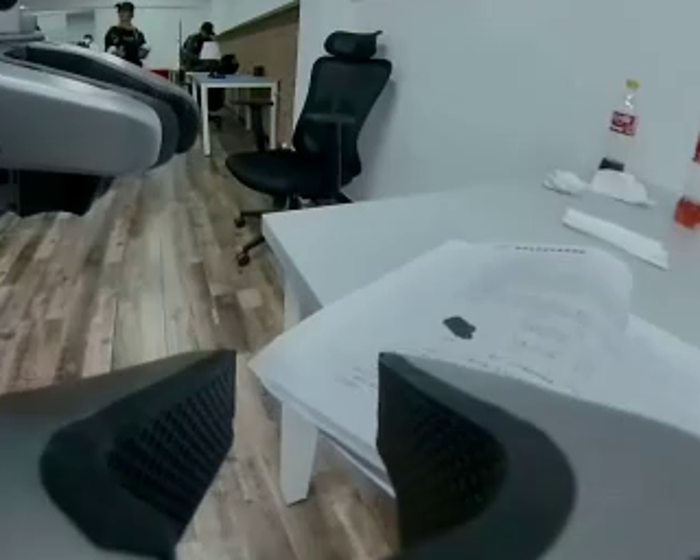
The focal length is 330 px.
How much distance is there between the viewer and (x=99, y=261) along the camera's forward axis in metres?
1.403

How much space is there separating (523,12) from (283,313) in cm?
145.9

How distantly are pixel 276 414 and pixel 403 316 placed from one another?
900 mm

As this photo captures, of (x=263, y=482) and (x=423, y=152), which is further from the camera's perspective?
(x=423, y=152)

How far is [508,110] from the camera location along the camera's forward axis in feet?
3.524

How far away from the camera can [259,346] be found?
1.219 meters

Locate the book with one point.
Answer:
(530, 320)

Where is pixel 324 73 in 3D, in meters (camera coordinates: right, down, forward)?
(-0.113, -1.153, 1.629)

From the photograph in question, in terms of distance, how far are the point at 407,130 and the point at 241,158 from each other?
33.86 inches

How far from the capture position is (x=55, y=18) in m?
3.003

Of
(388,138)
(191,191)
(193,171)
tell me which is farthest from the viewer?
(193,171)

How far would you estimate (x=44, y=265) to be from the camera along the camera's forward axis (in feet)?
4.172

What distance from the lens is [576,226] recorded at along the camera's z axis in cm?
44.3

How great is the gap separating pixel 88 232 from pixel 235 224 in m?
0.893

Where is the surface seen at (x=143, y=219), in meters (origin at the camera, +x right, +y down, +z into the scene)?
(-1.274, -0.327, 1.790)

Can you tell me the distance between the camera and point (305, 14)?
5.821 ft

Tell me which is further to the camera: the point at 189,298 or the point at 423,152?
the point at 423,152

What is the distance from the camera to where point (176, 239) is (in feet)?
5.526
